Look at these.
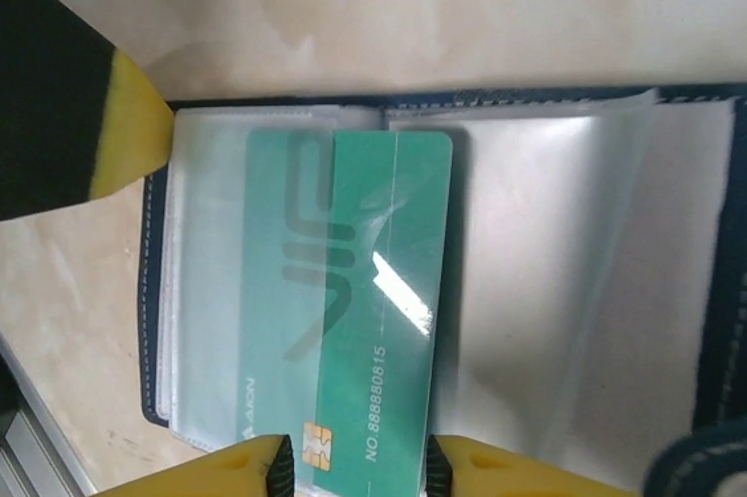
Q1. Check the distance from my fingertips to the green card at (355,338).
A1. 3.2 cm

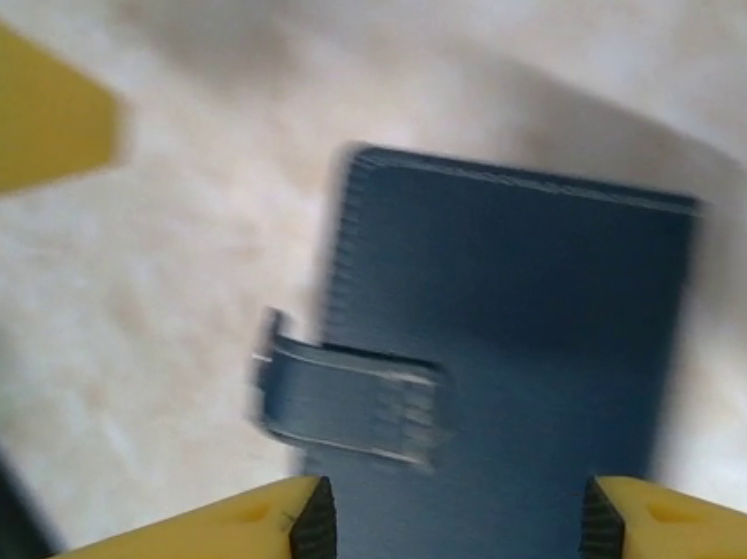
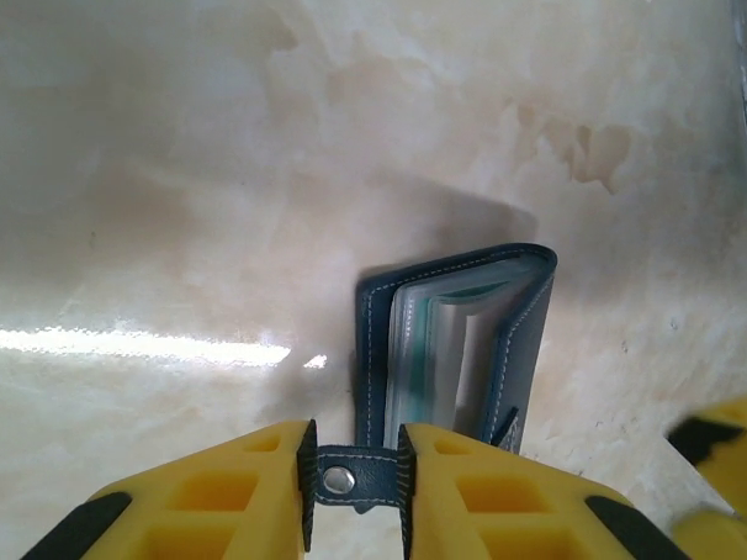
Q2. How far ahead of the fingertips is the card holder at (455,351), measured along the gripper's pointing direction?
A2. 5.2 cm

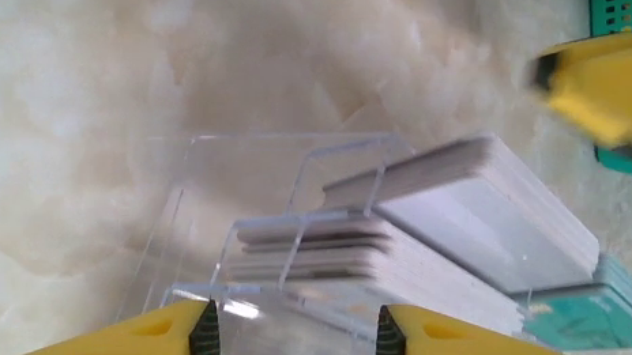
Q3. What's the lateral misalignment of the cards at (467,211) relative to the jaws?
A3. right 4.5 cm

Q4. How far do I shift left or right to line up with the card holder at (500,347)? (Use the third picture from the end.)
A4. right 0.8 cm

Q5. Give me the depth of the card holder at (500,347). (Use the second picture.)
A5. 13.7 cm

